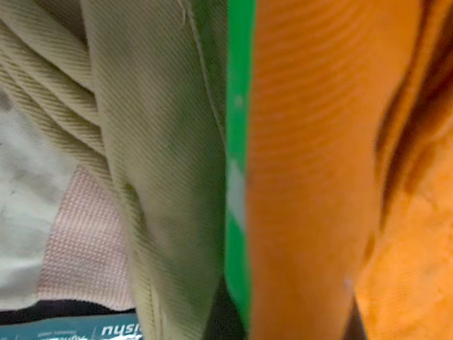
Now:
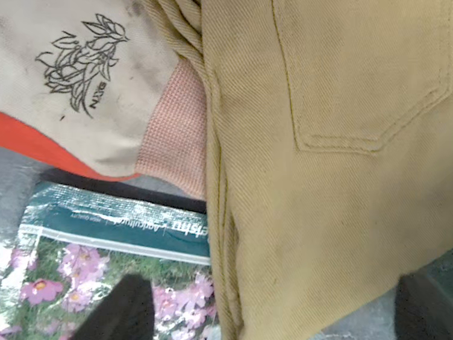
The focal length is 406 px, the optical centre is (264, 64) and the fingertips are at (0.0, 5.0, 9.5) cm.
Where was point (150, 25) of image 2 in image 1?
[27, 122]
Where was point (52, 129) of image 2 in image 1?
out of view
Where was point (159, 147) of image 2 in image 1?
[67, 264]
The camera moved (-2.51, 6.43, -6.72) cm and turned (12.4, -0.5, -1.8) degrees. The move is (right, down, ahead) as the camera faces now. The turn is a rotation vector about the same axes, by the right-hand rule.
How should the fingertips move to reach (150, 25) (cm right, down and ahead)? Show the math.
In image 1: (27, 122)
Lens distortion: small
With the camera's turn undone = (27, 122) rotated by (-12.4, 0.5, 1.8) degrees = (16, 207)
Disparity in y = 207 − 25 = 182 px
Pixels from centre = 207 − 64 = 143 px
Depth = (focal length × move down − pixels from centre × move ahead) ÷ disparity = (406 × 6.43 − 143 × (-6.72)) ÷ 182 = (2610.58 − (-960.96)) ÷ 182 = 3571.54 ÷ 182 = 19.6 cm
Right of the camera = (x − centre x) × depth ÷ focal length = (150 − 264) × 19.6 ÷ 406 = -5.5 cm
Down from the camera = (y − centre y) × depth ÷ focal length = (25 − 64) × 19.6 ÷ 406 = -1.9 cm
From the fingertips = (right, down, depth) − fingertips = (-5.5, -1.9, 19.6) − (0.0, 5.0, 9.5) = (-5.5, -6.9, 10.1) cm
Is that point where the fingertips would close? no
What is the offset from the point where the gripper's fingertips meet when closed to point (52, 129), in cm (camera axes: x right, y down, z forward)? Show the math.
In image 1: out of view, so can't triangulate
Depth by eye ≈ 19.2 cm
Right of the camera ≈ -10.1 cm
Down from the camera ≈ 2.9 cm
From the fingertips = (right, down, depth) − fingertips = (-10.1, 2.9, 19.2) − (0.0, 5.0, 9.5) = (-10.1, -2.1, 9.7) cm
Is that point where the fingertips would close? no
